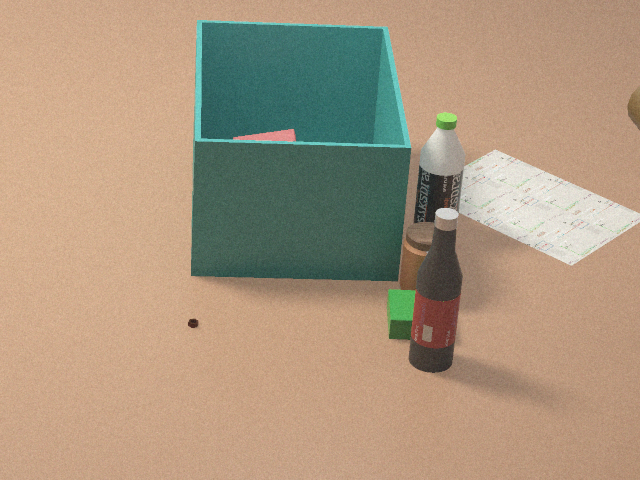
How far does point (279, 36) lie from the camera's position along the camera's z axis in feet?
9.478

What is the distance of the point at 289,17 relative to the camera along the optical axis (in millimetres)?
3437

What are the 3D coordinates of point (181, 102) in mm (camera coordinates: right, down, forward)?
(-234, -232, 3113)

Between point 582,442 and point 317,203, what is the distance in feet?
1.692

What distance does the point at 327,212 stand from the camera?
8.545 feet

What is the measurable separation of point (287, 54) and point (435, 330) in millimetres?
652

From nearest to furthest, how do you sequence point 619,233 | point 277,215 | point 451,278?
point 451,278 → point 277,215 → point 619,233

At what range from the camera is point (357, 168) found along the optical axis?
2570mm

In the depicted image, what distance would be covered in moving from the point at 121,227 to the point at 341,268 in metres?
0.347

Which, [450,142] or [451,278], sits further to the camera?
[450,142]

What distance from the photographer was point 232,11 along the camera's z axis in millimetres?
3444

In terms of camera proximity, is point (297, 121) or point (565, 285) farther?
point (297, 121)

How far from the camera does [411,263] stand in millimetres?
2600

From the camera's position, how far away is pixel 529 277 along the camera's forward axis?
2.703 m

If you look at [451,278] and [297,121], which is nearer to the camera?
[451,278]

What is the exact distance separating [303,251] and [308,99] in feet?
1.296

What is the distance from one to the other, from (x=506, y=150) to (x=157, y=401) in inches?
35.69

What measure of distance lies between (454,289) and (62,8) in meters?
1.285

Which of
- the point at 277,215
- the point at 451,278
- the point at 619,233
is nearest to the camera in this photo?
the point at 451,278

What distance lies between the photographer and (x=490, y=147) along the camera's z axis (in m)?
3.043

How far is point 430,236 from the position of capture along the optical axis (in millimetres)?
2592

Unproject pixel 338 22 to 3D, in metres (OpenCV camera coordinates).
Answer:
(0.034, -0.405, 3.431)

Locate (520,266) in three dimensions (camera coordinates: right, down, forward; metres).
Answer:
(0.297, 0.039, 2.727)
